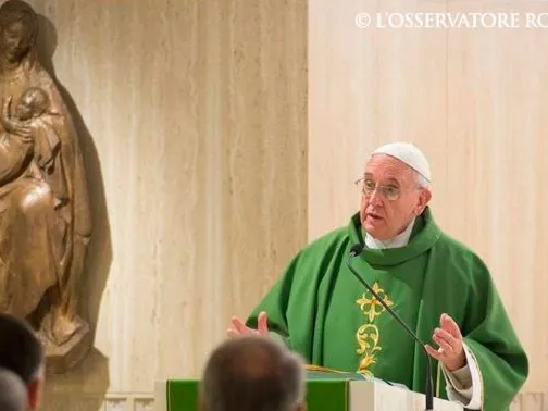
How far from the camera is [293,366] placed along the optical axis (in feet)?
19.0

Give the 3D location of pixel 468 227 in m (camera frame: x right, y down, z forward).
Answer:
(1.05, 0.12, 16.57)

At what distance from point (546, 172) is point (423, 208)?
16.9ft

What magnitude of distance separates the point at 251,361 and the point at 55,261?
32.4ft

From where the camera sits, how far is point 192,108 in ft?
52.4

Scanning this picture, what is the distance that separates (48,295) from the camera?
15.7m

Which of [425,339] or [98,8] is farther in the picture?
[98,8]

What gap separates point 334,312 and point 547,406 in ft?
16.8

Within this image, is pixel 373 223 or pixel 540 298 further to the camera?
pixel 540 298

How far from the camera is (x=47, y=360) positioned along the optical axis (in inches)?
614

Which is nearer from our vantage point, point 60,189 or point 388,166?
point 388,166

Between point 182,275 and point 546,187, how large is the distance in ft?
7.23

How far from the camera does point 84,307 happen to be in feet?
52.6

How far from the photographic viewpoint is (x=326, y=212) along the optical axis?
16.0 meters

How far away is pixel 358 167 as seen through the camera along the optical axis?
1614 centimetres

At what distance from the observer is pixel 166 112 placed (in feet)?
52.5

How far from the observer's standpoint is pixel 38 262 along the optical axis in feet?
50.7

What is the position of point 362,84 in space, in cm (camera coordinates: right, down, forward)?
(47, -65, 1624)

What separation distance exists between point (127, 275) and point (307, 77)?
4.65ft

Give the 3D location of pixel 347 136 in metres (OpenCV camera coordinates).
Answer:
(0.39, -0.37, 16.13)

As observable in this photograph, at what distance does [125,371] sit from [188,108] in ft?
4.68
